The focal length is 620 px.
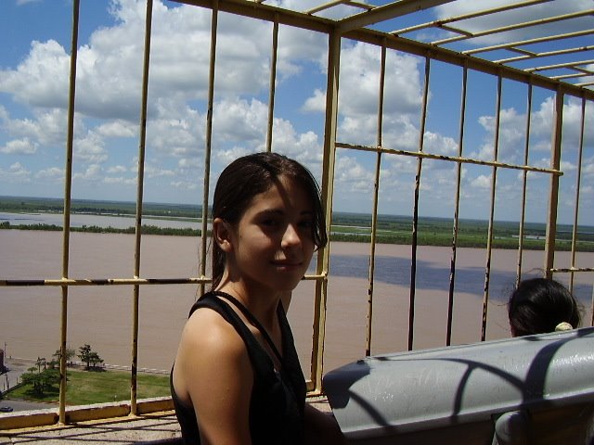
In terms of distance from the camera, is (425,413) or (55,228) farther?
(55,228)

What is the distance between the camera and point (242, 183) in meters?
1.36

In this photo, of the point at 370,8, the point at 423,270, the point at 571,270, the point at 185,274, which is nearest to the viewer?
the point at 370,8

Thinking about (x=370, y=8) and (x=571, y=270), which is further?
(x=571, y=270)

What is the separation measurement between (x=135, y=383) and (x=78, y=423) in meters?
0.41

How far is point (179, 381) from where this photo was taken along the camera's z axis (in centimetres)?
124

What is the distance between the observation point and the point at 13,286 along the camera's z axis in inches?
136

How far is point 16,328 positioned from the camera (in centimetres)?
1409

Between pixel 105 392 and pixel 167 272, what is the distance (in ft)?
25.5

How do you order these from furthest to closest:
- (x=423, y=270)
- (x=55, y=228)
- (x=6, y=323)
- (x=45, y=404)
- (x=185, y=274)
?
(x=55, y=228)
(x=423, y=270)
(x=185, y=274)
(x=6, y=323)
(x=45, y=404)

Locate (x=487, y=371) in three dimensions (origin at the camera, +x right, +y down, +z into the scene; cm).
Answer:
(35, 27, 114)

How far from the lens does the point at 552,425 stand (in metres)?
1.14

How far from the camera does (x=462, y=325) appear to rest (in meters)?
14.6

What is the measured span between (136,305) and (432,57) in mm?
3064

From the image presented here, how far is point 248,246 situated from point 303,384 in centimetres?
39

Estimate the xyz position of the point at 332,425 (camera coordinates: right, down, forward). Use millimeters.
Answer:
(91, 520, 1570)

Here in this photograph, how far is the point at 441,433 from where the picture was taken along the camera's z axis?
1.12 meters

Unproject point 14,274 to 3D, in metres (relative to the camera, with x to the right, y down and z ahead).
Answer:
(-8.14, 1.51, 17.72)

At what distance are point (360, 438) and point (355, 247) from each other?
1423 inches

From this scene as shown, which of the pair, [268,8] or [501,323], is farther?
[501,323]

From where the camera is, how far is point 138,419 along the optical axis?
398cm

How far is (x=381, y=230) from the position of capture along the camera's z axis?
5712 centimetres

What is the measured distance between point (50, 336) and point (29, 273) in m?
4.88
